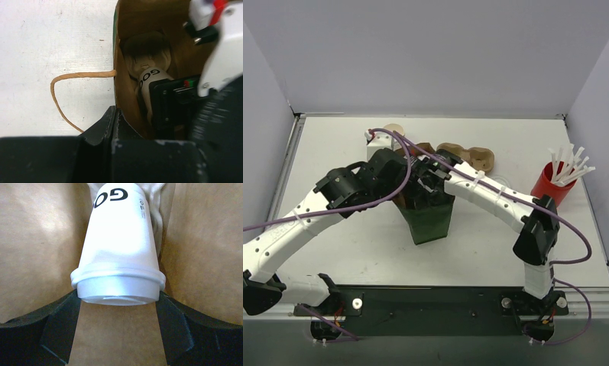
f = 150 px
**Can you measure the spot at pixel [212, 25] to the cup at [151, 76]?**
18.1cm.

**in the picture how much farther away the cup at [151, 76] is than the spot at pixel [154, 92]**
15.0cm.

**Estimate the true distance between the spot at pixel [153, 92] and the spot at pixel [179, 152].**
11.8cm.

